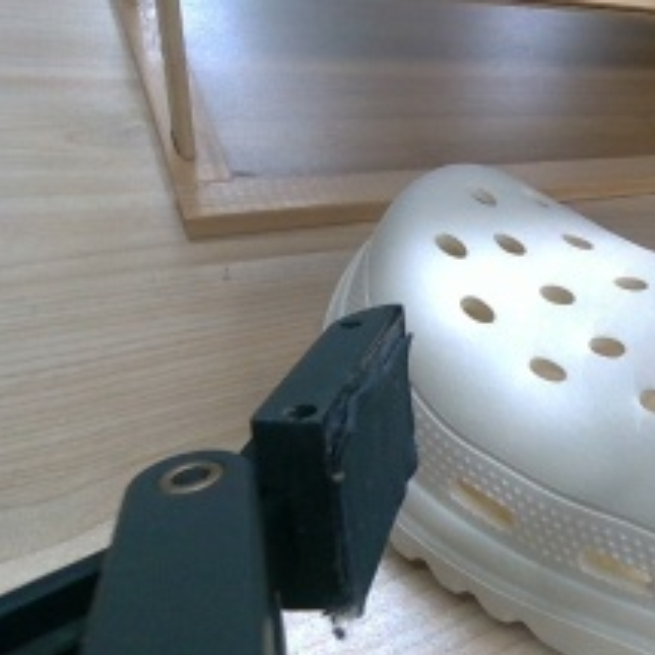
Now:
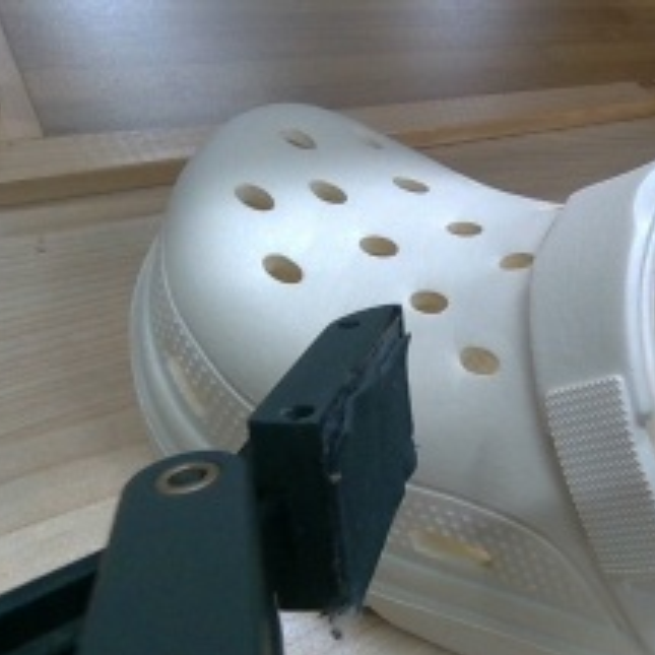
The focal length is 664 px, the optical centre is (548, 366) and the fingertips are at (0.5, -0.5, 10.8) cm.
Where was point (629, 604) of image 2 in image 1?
out of view
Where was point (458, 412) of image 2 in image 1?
[639, 446]
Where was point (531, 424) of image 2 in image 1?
out of view
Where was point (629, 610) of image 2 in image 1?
out of view
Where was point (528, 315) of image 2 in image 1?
out of view
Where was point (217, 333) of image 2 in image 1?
[422, 361]
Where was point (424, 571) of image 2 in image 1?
[586, 590]
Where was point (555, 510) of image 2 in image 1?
out of view
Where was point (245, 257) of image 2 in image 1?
[445, 297]
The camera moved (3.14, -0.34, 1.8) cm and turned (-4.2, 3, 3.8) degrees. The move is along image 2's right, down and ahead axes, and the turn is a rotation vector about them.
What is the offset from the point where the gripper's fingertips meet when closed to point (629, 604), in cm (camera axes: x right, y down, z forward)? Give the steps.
Same point in image 1: out of view, so can't triangulate
Estimated depth ≈ 12.9 cm
Right of the camera = (x - centre x) * depth / focal length = (629 - 548) * 12.9 / 664 = 1.6 cm
Down from the camera = (y - centre y) * depth / focal length = (604 - 366) * 12.9 / 664 = 4.6 cm
From the fingertips = (right, down, depth) - fingertips = (1.6, 4.6, 12.9) - (0.5, -0.5, 10.8) = (1.1, 5.1, 2.1) cm
Would closing now pinch that exact spot? no
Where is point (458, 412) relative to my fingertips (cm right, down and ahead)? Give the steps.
Same point in image 1: (639, 446)
Lens distortion: small
With the camera's turn undone = (639, 446) rotated by (4.2, -3, -3.8) degrees = (607, 392)
Shift in x = 607 - 458 = 149 px
Pixels from centre = 607 - 548 = 59 px
Depth = (focal length * move right - pixels from centre * move ahead) / shift = (664 * 3.14 - 59 * 1.8) / 149 = (2084.96 - 106.2) / 149 = 1978.76 / 149 = 13.3 cm
Right of the camera = (x - centre x) * depth / focal length = (458 - 548) * 13.3 / 664 = -1.8 cm
Down from the camera = (y - centre y) * depth / focal length = (412 - 366) * 13.3 / 664 = 0.9 cm
From the fingertips = (right, down, depth) - fingertips = (-1.8, 0.9, 13.3) - (0.5, -0.5, 10.8) = (-2.3, 1.4, 2.5) cm
Would closing now pinch that exact spot? no
